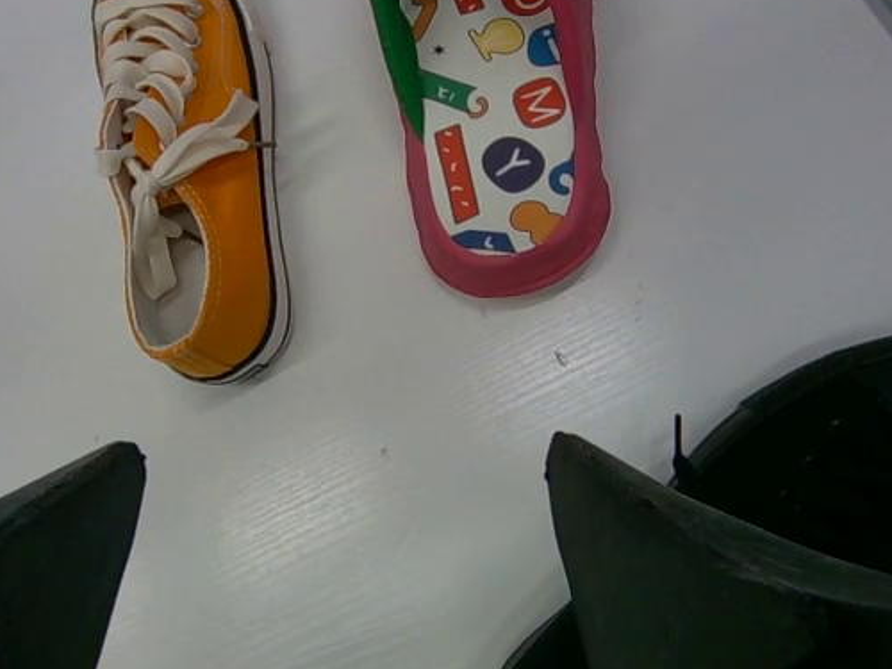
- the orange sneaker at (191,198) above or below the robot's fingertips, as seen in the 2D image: above
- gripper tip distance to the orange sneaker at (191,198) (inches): 7.8
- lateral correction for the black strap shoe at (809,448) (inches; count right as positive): 6.7
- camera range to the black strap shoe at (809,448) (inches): 10.2
